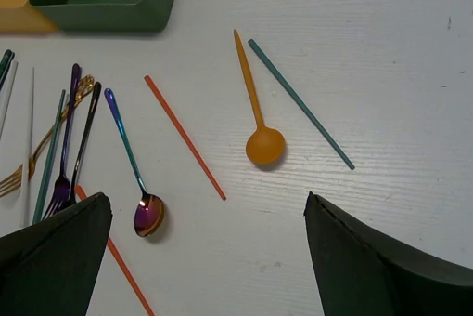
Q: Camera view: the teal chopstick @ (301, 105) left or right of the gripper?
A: Right.
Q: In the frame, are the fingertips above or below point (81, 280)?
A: Above.
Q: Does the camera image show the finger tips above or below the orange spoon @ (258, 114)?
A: Below.
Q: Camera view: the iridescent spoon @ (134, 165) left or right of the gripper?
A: Left.
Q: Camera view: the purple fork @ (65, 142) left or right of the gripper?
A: Left.
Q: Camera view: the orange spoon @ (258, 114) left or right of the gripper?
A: Right.
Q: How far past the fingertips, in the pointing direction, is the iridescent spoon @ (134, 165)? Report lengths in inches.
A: 7.3 inches.
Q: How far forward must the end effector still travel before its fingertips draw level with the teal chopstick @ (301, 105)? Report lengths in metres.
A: 0.207 metres.
